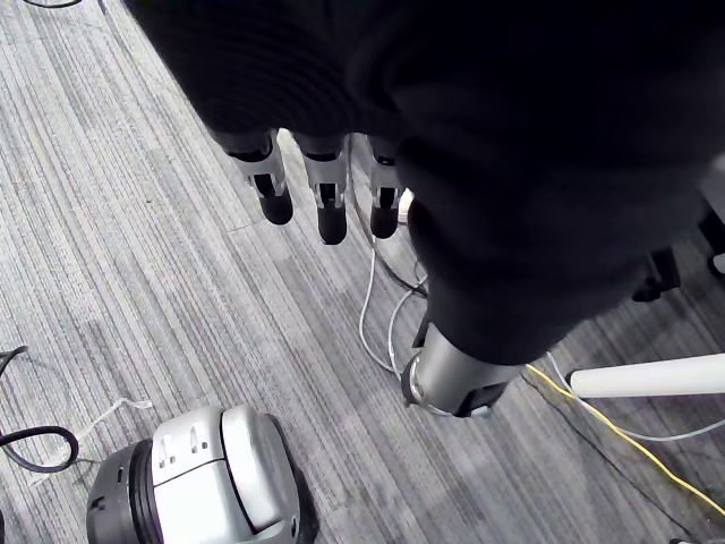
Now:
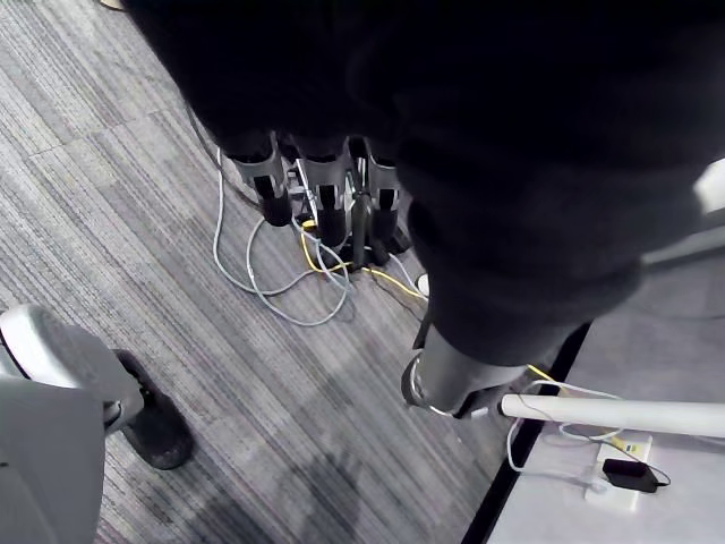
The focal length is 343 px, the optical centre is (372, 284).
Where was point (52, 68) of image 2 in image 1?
hidden
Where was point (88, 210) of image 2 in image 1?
[264, 280]
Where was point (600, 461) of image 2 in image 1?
out of view
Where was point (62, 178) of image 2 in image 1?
[249, 252]
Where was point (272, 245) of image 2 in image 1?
[413, 322]
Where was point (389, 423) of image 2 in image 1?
out of view
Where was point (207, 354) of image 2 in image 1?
[341, 430]
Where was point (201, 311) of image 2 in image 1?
[341, 384]
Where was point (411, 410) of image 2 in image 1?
[555, 543]
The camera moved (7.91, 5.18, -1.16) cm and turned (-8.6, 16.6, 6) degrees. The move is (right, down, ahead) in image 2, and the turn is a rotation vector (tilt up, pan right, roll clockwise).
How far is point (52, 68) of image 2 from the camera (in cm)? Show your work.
Match in image 1: hidden, so can't triangulate
Depth by eye: about 54.2 cm
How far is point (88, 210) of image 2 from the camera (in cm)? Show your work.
Match in image 1: (264, 280)
Lens distortion: small
With the camera's turn undone = (264, 280) rotated by (8.6, -16.6, -6) degrees = (135, 242)
Disparity in x = 135 - 88 = 47 px
Pixels from centre = 135 - 372 = -237 px
Depth = (focal length * move right - pixels from centre * move ahead) / disparity = (343 * 7.91 - (-237) * (-1.16)) / 47 = (2713.13 - 274.92) / 47 = 2438.21 / 47 = 51.9 cm
